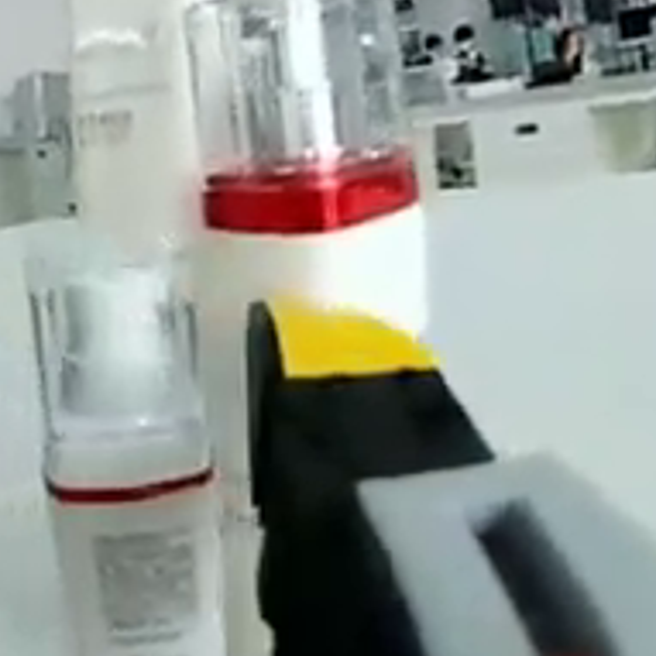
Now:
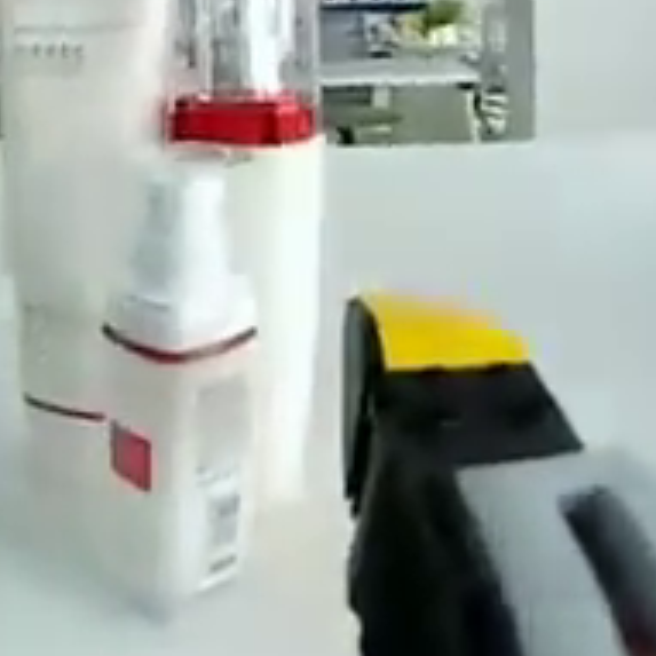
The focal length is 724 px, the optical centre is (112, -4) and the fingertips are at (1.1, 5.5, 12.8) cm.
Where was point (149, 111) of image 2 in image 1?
[187, 179]
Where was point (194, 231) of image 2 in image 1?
[116, 346]
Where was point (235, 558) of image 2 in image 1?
out of view
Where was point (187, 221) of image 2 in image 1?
[107, 335]
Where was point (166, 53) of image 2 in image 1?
[200, 112]
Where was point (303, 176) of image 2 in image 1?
[394, 240]
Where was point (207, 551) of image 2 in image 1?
out of view
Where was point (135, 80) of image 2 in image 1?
[175, 145]
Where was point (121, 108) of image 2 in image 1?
[163, 177]
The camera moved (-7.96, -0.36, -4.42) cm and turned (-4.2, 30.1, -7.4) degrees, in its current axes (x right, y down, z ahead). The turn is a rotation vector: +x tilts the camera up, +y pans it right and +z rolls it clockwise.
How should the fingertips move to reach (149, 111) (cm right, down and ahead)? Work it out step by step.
In image 1: (187, 179)
Lens distortion: small
With the camera's turn undone = (187, 179) rotated by (4.2, -30.1, 7.4) degrees = (-234, 120)
Shift in x = -234 - 149 = -383 px
Pixels from centre = -234 - 112 = -346 px
Depth = (focal length * move right - pixels from centre * move ahead) / shift = (724 * (-7.96) - (-346) * (-4.42)) / (-383) = (-5763.04 - 1529.32) / (-383) = -7292.36 / (-383) = 19.0 cm
Right of the camera = (x - centre x) * depth / focal length = (149 - 112) * 19.0 / 724 = 1.0 cm
Down from the camera = (y - centre y) * depth / focal length = (111 - (-4)) * 19.0 / 724 = 3.0 cm
Offset = (right, down, depth) - fingertips = (1.0, 3.0, 19.0) - (1.1, 5.5, 12.8) = (-0.1, -2.5, 6.2) cm
Between the fingers? no
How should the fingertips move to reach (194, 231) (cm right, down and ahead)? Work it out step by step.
In image 1: (116, 346)
Lens distortion: significant, but it mostly cancels in the depth
With the camera's turn undone = (116, 346) rotated by (4.2, -30.1, 7.4) degrees = (-346, 304)
Shift in x = -346 - 194 = -540 px
Pixels from centre = -346 - 112 = -458 px
Depth = (focal length * move right - pixels from centre * move ahead) / shift = (724 * (-7.96) - (-458) * (-4.42)) / (-540) = (-5763.04 - 2024.36) / (-540) = -7787.4 / (-540) = 14.4 cm
Right of the camera: about 1.7 cm
Down from the camera: about 4.9 cm
Offset = (right, down, depth) - fingertips = (1.7, 4.9, 14.4) - (1.1, 5.5, 12.8) = (0.6, -0.6, 1.6) cm
Between the fingers? no
